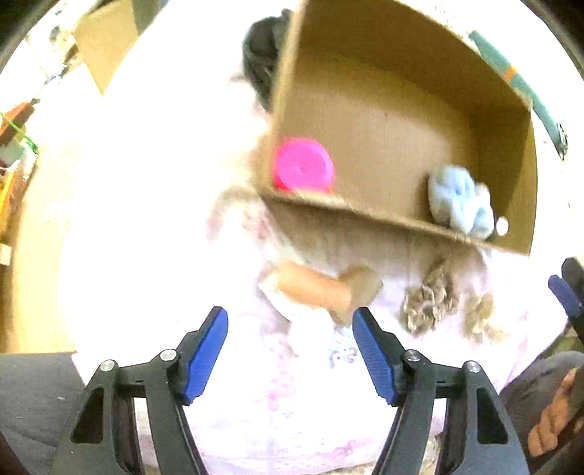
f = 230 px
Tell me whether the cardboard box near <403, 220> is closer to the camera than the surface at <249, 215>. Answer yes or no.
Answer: Yes.
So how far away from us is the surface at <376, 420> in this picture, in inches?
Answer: The camera is 5.2 inches from the surface at <376, 420>.
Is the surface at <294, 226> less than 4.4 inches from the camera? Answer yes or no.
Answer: No.
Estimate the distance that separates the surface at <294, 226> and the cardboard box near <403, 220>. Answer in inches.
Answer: Close to 3.4 inches.
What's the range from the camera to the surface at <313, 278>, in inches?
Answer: It's roughly 5.6 inches from the lens.
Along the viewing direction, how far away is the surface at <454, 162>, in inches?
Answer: 8.4 inches.
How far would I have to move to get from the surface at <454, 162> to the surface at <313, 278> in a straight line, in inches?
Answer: Best guess: 9.1 inches.
